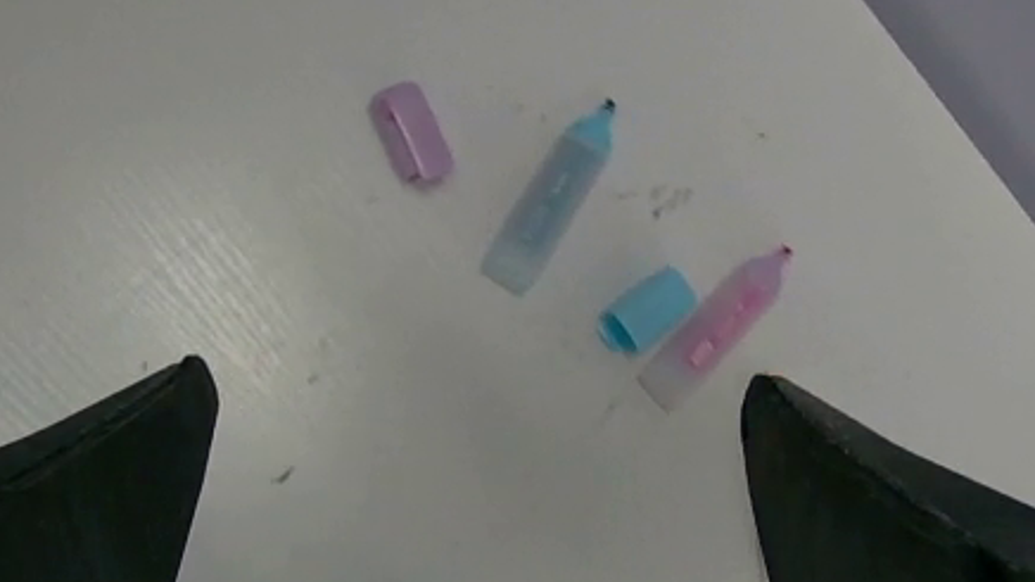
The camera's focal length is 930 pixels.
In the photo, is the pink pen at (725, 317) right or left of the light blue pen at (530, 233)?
right
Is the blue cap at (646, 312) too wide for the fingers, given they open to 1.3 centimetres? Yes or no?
yes
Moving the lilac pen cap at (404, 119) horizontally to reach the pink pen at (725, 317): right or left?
right
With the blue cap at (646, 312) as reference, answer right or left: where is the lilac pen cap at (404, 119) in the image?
left
